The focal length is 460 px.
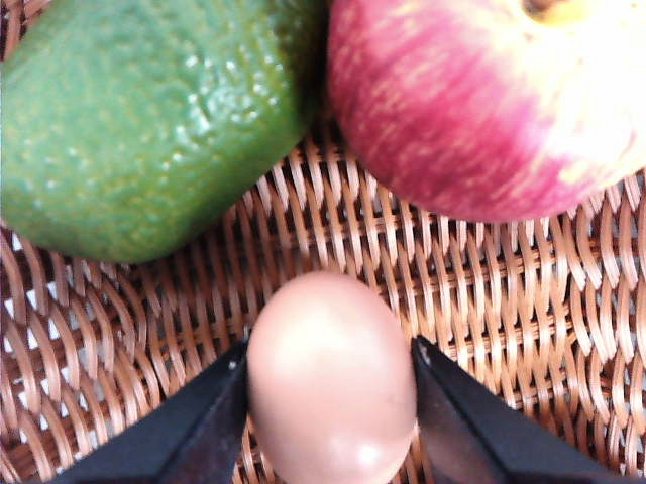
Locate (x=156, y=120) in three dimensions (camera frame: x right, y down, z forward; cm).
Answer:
(-3.1, -2.1, 8.1)

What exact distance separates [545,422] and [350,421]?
0.080 metres

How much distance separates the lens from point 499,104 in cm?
6.7

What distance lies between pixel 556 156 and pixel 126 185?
73mm

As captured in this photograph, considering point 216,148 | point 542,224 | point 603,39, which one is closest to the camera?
point 603,39

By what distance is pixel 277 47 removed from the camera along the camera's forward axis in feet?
0.284

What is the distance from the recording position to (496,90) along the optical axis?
0.066 m

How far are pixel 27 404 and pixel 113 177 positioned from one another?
0.223ft

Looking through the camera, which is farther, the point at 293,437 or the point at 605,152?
the point at 293,437

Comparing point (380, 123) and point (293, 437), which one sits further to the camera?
point (293, 437)

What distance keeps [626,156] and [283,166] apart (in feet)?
0.291

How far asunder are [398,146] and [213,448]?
0.070 m

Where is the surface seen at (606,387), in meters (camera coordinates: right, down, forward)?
(0.082, 0.044, 0.140)

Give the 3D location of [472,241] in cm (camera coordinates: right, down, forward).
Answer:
(4.1, 0.0, 13.9)

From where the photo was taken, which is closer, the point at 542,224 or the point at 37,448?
the point at 37,448

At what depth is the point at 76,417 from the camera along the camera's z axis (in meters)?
0.117

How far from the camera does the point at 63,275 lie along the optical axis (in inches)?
4.72

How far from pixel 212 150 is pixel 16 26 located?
0.069 m

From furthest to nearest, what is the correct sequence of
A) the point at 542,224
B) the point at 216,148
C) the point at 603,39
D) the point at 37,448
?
1. the point at 542,224
2. the point at 37,448
3. the point at 216,148
4. the point at 603,39

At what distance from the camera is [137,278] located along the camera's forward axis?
0.138 meters

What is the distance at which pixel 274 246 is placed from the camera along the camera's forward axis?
0.138 m

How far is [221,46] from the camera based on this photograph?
0.266ft

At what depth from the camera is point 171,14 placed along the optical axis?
78 millimetres
